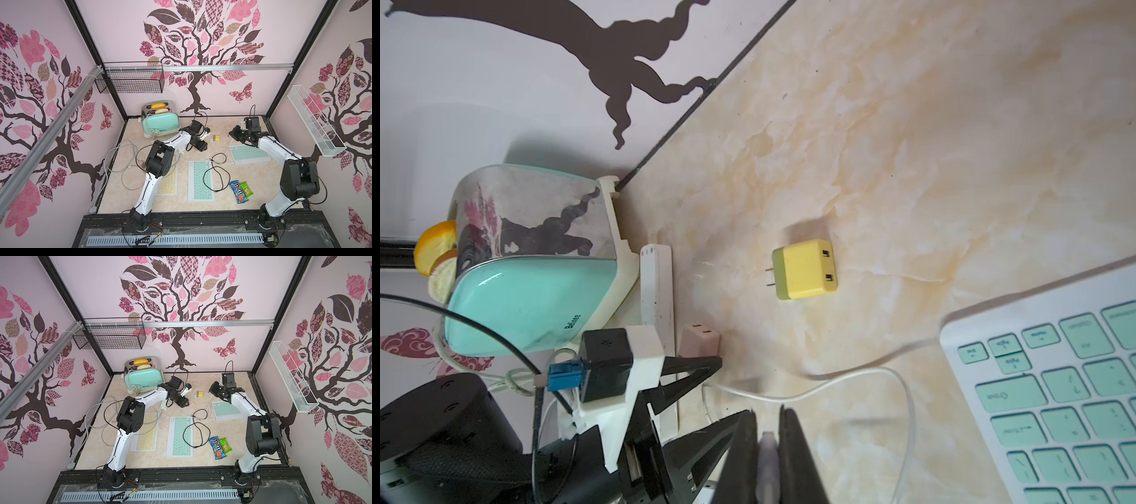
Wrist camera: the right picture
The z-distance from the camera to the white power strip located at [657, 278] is 38.2 centimeters.
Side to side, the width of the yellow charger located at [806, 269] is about 5.3 centimeters.
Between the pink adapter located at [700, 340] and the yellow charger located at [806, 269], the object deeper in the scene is the pink adapter.
